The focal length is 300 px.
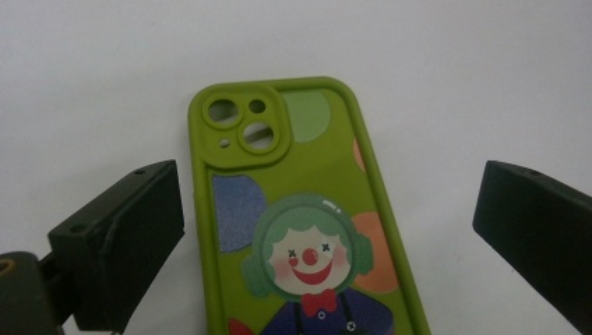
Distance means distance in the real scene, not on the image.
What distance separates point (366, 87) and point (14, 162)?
16.1 cm

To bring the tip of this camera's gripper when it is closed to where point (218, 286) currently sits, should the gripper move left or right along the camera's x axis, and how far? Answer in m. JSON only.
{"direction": "left", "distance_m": 0.037}

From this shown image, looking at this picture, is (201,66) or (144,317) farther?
(201,66)

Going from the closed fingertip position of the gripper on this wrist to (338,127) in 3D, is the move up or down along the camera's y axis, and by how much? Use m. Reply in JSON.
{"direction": "up", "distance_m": 0.026}

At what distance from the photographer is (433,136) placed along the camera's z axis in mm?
156

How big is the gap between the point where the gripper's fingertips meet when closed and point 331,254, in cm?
2.6

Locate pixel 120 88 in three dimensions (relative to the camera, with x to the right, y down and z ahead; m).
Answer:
(-0.082, -0.037, 0.141)

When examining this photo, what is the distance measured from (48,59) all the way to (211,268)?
0.13 m

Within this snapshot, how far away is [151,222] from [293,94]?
8.9 centimetres

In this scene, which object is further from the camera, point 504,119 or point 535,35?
point 535,35

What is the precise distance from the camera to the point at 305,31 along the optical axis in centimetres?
17.1

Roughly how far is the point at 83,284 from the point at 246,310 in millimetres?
58

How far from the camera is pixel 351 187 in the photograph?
12.7cm

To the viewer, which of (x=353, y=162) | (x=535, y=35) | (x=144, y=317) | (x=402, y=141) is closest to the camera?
(x=144, y=317)

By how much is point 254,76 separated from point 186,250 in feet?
0.29

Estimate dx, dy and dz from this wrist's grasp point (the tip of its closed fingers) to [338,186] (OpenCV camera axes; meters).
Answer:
(0.008, 0.000, 0.013)

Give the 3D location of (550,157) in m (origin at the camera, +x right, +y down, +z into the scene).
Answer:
(0.138, -0.006, 0.163)

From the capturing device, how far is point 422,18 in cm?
19.0

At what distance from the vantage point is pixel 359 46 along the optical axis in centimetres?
17.3

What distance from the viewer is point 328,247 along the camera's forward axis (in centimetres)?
11.5

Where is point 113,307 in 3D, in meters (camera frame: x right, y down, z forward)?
(-0.037, 0.029, 0.062)

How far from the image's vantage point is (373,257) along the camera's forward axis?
4.58 inches

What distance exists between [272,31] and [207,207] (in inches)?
4.20

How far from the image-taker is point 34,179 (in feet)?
0.39

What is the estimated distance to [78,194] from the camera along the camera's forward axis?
0.12 metres

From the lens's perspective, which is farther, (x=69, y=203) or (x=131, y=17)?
(x=131, y=17)

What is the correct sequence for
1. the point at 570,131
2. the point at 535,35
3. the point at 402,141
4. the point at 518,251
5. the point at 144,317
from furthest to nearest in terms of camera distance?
the point at 535,35
the point at 570,131
the point at 402,141
the point at 144,317
the point at 518,251
